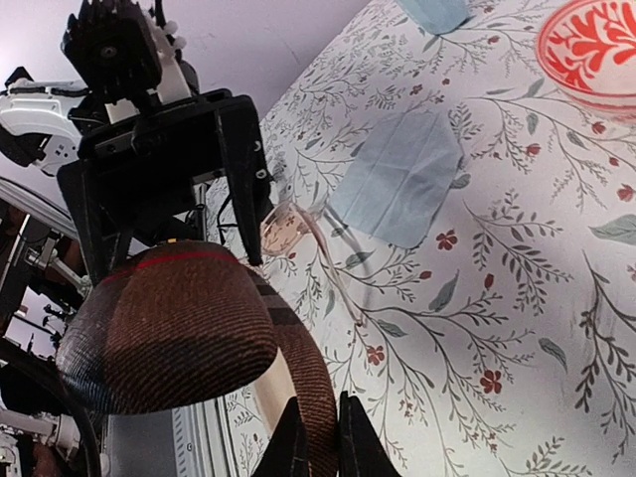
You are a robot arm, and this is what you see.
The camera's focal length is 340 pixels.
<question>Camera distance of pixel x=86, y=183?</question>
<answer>It's roughly 5.8 inches from the lens.</answer>
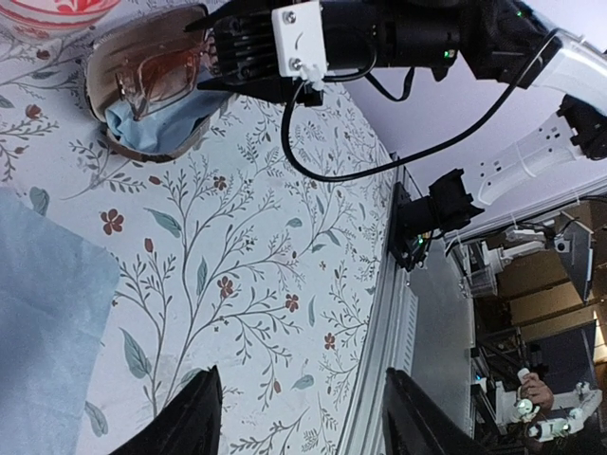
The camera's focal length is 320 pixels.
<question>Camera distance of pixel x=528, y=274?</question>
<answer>It's roughly 174.0 inches from the lens.</answer>
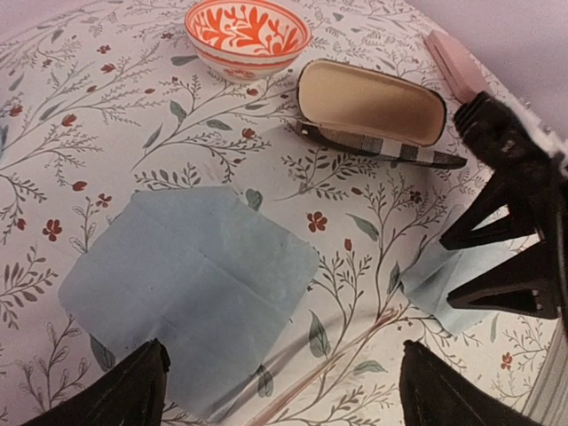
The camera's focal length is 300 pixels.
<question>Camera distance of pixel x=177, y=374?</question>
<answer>It's roughly 6.2 inches from the lens.</answer>
